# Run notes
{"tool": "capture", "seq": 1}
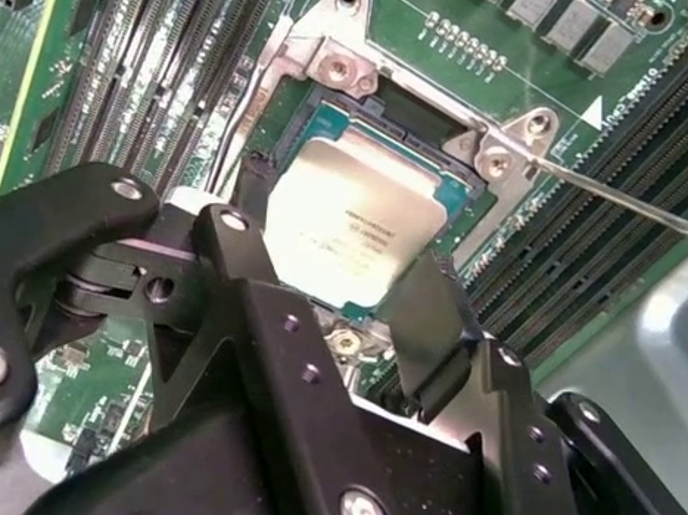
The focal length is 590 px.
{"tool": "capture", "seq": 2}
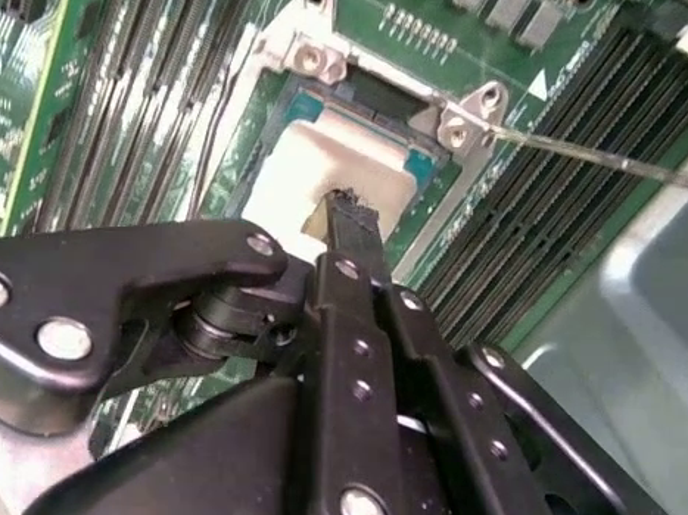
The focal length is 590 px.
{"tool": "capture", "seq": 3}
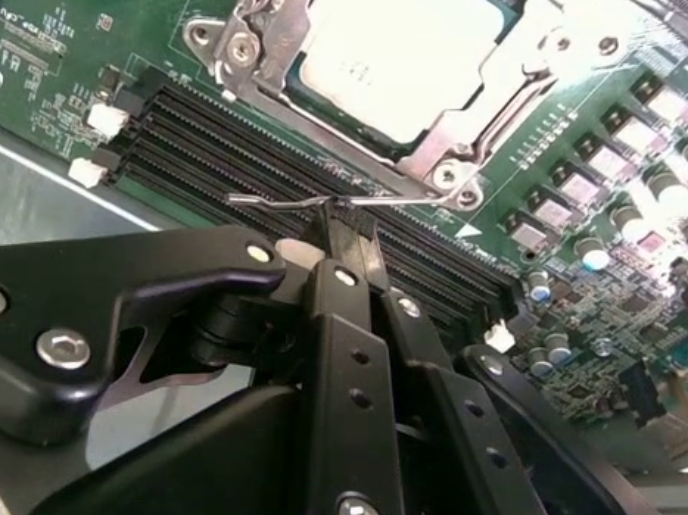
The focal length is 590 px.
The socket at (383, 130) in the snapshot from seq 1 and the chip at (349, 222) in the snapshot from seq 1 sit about 2.6 centimetres from each other.
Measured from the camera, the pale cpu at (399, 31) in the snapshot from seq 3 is 15.2 centimetres away.
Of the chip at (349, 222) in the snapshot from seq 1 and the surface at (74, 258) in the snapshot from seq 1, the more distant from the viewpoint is the chip at (349, 222) in the snapshot from seq 1.
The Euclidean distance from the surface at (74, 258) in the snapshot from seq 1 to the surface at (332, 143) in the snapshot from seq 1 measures 7.2 centimetres.
